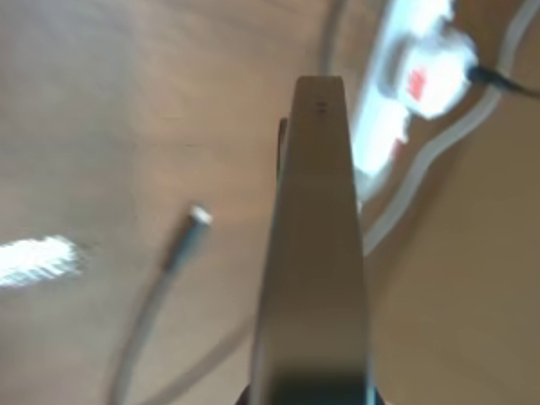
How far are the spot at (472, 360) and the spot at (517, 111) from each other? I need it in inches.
16.1 in.
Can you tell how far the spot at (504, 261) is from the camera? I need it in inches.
35.7 in.
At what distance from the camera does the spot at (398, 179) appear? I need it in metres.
0.660 m.
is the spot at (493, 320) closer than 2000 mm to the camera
Yes.
